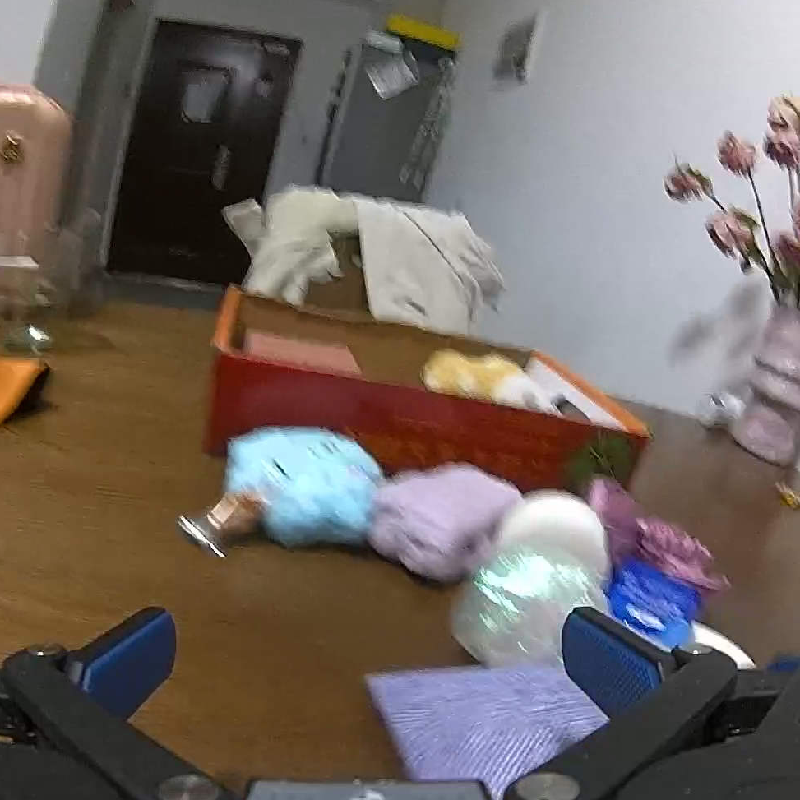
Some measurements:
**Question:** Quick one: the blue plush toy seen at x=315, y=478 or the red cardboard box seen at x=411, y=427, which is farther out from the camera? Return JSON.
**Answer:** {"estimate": "red cardboard box"}

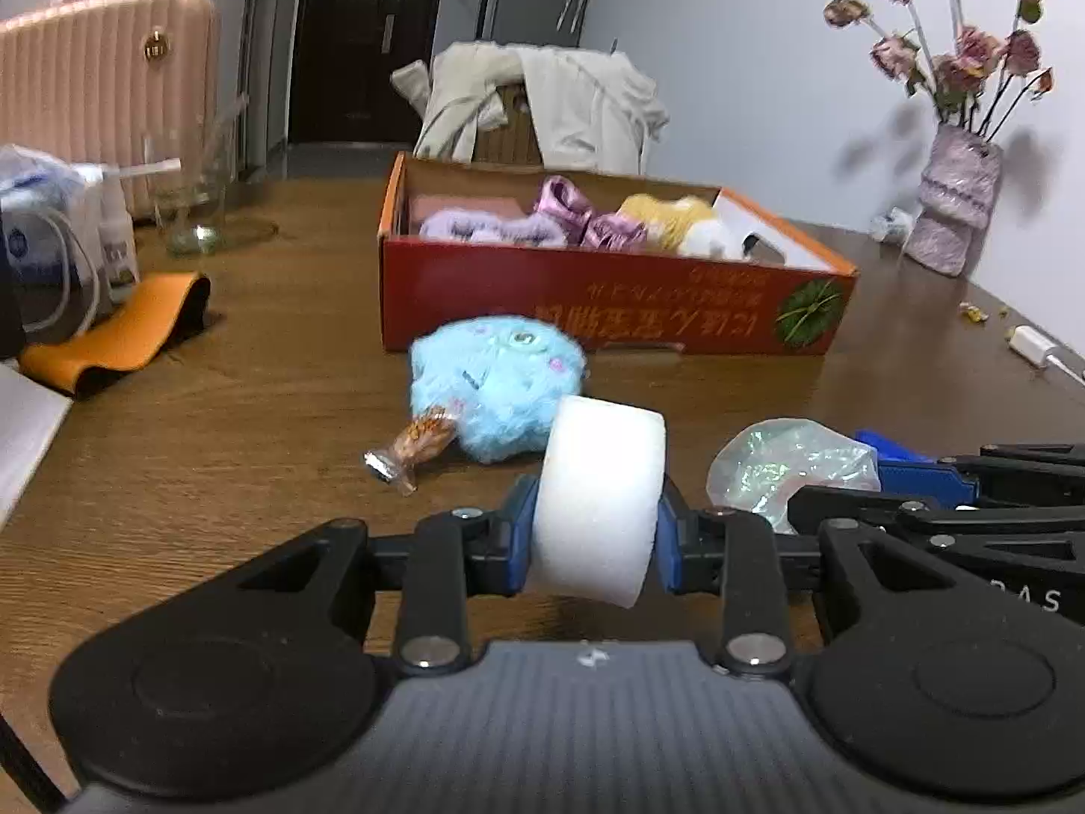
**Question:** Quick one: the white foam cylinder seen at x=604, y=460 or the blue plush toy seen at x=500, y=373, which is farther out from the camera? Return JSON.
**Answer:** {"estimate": "blue plush toy"}

